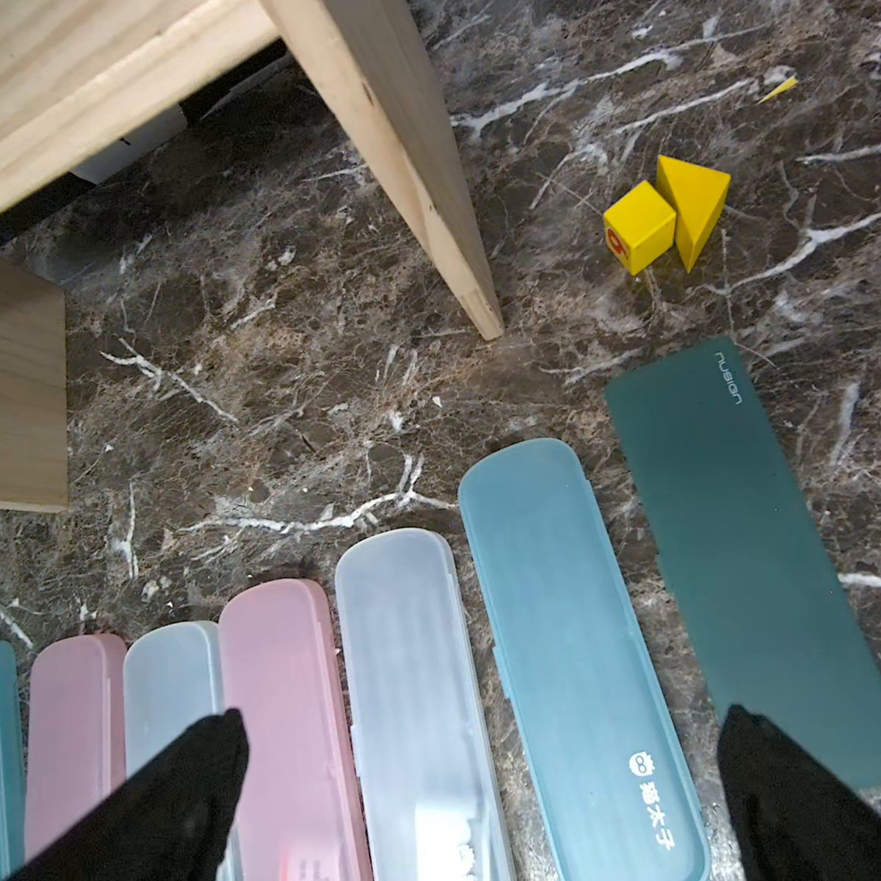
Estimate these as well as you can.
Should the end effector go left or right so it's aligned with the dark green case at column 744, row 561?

Easy: right.

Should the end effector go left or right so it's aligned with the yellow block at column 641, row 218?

Easy: right.

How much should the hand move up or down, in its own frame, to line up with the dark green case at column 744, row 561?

It's 61 millimeters down in the gripper's frame.

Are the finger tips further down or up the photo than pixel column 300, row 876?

The finger tips are further up in the photo.

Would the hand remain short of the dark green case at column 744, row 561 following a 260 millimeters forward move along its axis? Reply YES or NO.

NO

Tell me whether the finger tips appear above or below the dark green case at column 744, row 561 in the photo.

The finger tips appear below the dark green case at column 744, row 561 in the photo.

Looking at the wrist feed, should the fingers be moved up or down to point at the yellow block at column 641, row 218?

Looks like up.

